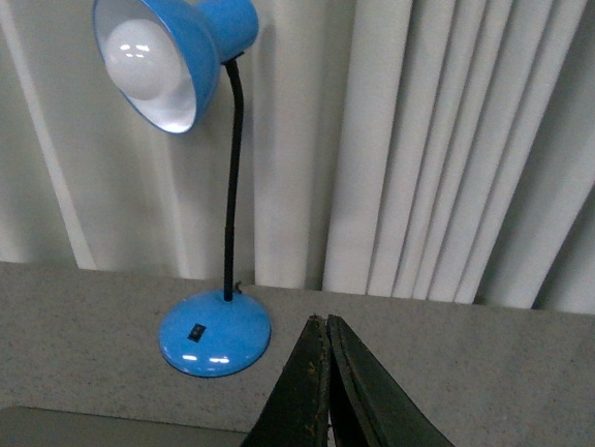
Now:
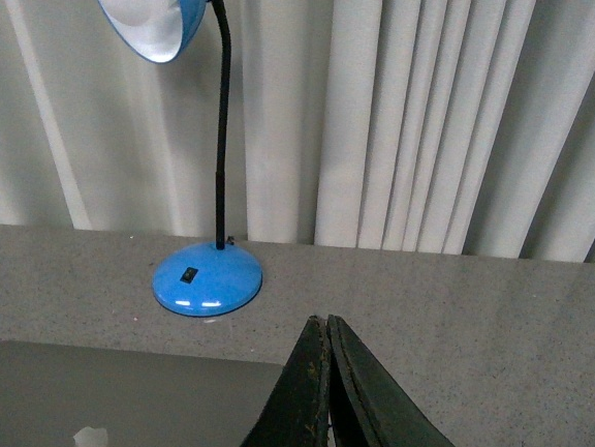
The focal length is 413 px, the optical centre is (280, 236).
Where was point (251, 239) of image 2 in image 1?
[258, 284]
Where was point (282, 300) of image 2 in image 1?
hidden
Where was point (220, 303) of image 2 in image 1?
[228, 360]
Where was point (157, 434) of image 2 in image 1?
out of view
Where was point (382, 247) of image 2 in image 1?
[393, 295]
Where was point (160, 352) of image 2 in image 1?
[168, 419]
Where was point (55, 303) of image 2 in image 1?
[59, 359]
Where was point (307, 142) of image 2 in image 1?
[318, 190]
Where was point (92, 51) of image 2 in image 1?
[98, 96]
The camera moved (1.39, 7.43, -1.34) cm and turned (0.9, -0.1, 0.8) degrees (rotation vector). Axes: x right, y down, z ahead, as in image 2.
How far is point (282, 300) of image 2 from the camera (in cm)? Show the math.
In image 1: hidden, so can't triangulate
Depth ≈ 50.5 cm
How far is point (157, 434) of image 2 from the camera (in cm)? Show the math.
In image 1: out of view, so can't triangulate
Depth ≈ 34.5 cm
